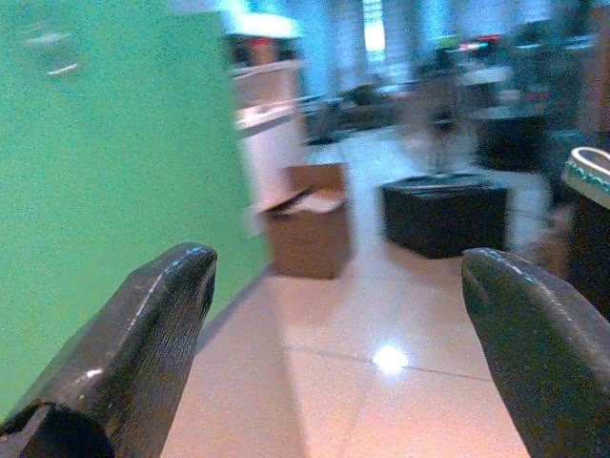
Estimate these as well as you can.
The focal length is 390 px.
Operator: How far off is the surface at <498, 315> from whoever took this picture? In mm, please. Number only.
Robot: 84
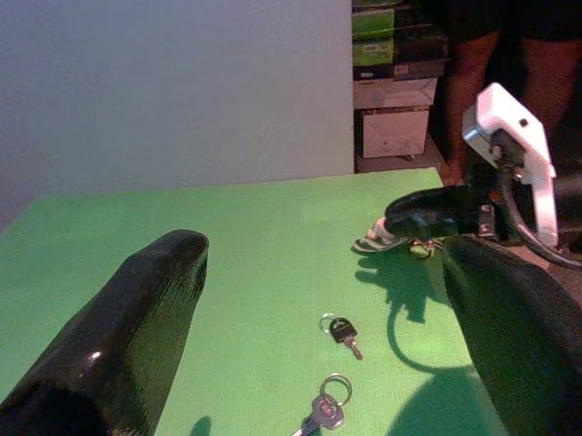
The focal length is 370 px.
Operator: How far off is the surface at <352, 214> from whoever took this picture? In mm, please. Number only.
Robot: 448
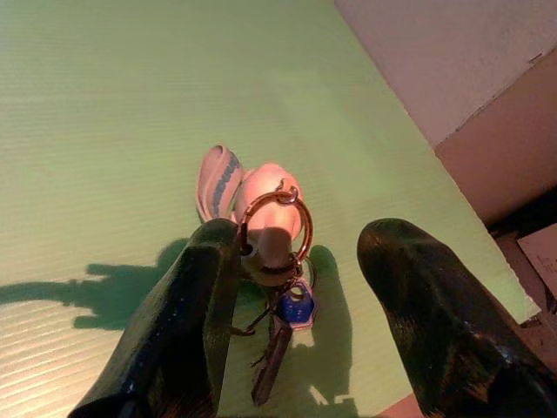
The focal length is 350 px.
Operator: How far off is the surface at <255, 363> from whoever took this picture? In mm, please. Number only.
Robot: 122
